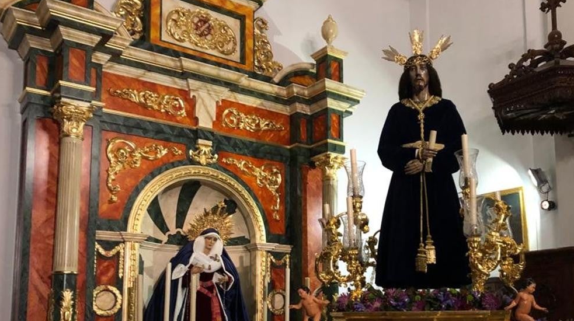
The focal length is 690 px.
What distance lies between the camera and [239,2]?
7893 mm

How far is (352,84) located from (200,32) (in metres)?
2.60

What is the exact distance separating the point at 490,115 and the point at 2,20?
5.81m

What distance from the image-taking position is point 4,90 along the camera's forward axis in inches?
257

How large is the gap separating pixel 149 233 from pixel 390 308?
4087 mm

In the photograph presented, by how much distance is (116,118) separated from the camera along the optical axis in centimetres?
678

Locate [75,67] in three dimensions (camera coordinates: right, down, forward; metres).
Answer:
(-1.88, -0.82, 6.25)

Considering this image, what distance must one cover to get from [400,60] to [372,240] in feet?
3.69

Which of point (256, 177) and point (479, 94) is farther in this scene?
point (479, 94)

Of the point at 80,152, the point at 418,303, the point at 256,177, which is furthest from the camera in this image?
the point at 256,177

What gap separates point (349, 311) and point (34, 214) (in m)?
3.58

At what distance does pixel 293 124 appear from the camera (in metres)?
8.05

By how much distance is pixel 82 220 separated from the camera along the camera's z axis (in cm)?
626

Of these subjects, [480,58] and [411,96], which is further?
[480,58]

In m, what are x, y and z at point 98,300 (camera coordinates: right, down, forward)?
(-1.70, 1.27, 6.31)

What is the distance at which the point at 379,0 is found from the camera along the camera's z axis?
1010 cm

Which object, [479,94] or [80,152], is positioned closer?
[80,152]

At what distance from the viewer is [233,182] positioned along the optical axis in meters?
7.40

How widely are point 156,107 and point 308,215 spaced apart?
6.77 ft

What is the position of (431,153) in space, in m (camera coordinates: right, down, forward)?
(0.81, -0.04, 3.84)

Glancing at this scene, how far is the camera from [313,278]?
300 inches

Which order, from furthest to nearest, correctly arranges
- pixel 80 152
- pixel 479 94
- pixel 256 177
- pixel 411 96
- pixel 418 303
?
pixel 479 94 → pixel 256 177 → pixel 80 152 → pixel 411 96 → pixel 418 303

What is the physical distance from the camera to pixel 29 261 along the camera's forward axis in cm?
599
